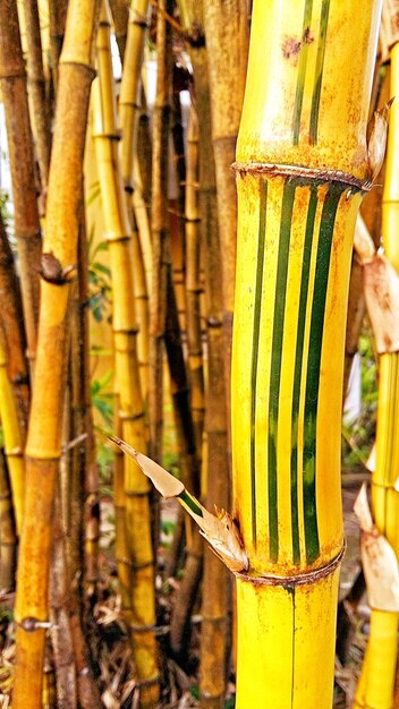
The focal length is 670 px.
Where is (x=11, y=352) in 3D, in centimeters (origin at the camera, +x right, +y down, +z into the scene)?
(-23, 0, 82)

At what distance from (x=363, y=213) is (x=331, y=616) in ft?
1.69

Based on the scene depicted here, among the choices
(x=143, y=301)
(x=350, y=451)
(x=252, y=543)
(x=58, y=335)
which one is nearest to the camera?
(x=252, y=543)

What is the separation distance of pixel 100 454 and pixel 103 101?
5.27ft

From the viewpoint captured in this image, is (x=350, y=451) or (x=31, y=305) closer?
(x=31, y=305)

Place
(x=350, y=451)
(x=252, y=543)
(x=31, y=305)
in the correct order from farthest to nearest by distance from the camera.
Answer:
1. (x=350, y=451)
2. (x=31, y=305)
3. (x=252, y=543)

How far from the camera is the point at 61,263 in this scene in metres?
0.58

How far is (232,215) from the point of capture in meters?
0.52

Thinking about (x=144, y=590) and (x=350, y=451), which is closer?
(x=144, y=590)

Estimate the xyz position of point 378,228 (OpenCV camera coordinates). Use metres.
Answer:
(0.22, -0.15, 0.82)

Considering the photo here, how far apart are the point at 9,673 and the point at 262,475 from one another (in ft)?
2.65

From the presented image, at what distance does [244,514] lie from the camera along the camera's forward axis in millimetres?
363

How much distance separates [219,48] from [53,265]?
22 centimetres

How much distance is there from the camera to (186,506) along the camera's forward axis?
1.15 ft

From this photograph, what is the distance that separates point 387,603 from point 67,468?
0.54 m

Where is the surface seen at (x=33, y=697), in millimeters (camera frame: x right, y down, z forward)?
(-165, 341, 664)

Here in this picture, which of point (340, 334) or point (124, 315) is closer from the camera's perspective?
point (340, 334)

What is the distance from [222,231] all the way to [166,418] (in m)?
2.07

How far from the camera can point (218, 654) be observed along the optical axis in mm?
854

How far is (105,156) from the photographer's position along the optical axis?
0.77 m

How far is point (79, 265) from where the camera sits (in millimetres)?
883

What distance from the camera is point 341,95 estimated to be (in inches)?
11.9

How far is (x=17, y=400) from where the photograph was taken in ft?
2.80
